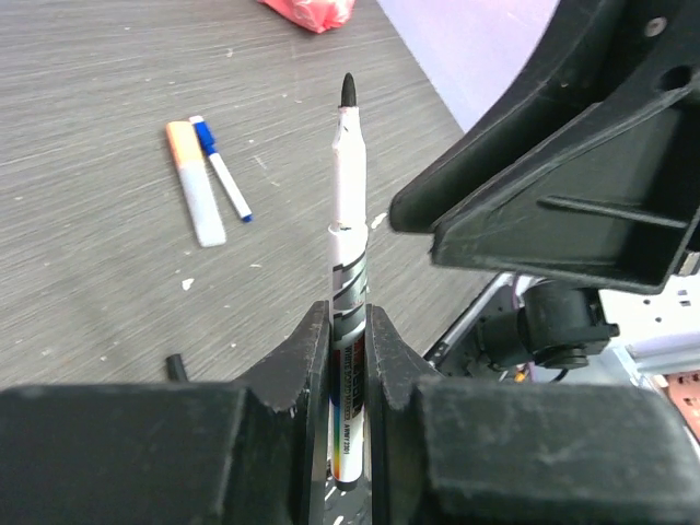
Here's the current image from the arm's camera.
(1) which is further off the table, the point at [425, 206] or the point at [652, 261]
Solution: point at [652, 261]
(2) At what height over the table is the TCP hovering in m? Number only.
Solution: 0.225
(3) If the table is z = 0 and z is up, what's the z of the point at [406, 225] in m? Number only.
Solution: 0.249
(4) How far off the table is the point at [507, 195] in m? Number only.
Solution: 0.286
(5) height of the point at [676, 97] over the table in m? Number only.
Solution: 0.323
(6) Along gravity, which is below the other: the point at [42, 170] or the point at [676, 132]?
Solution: point at [42, 170]
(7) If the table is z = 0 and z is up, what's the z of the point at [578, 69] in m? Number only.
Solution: 0.300
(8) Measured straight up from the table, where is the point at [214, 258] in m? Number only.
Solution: 0.000
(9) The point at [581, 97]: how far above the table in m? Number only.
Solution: 0.296
